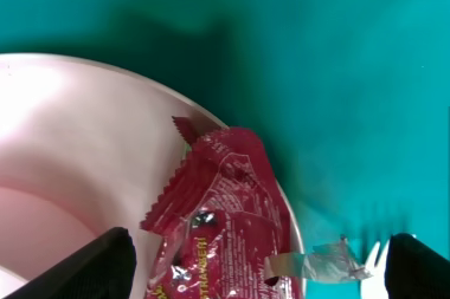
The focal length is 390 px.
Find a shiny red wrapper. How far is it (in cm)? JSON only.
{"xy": [217, 216], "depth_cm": 11.5}
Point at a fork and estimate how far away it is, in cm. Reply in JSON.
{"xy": [374, 296], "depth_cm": 17.7}
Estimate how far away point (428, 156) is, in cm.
16.0
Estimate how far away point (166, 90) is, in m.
0.134
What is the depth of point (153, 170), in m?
0.152
